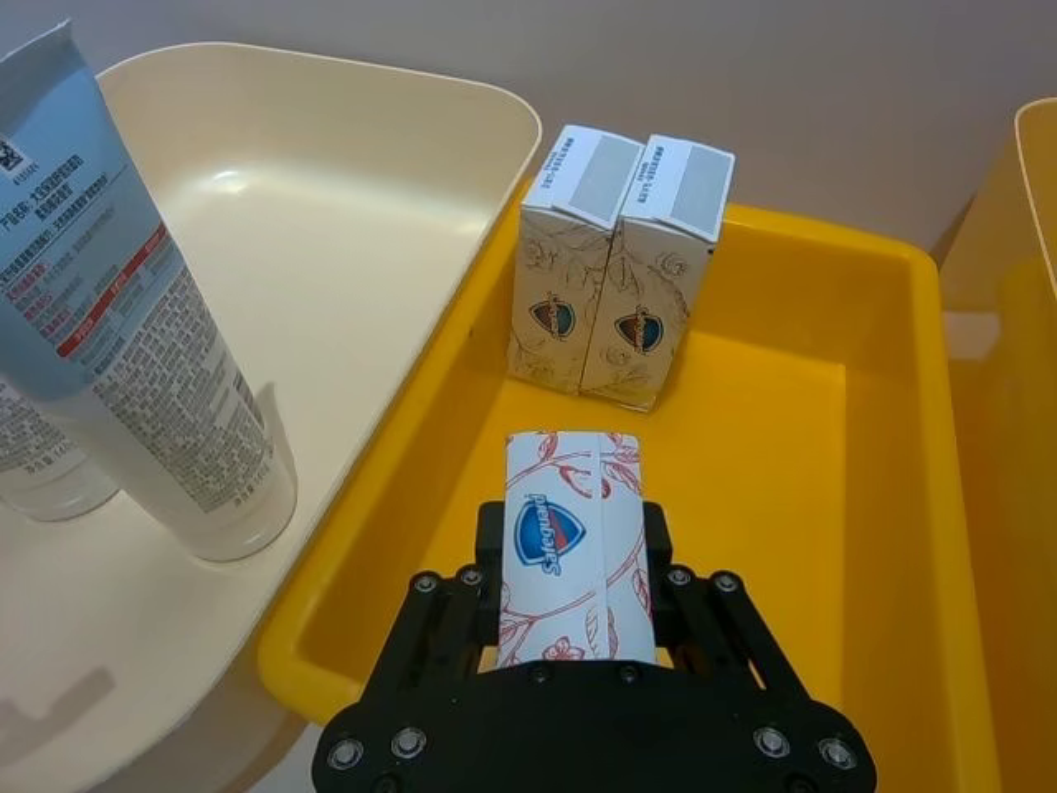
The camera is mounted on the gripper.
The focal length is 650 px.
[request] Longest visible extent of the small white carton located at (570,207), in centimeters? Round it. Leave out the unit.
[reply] 11
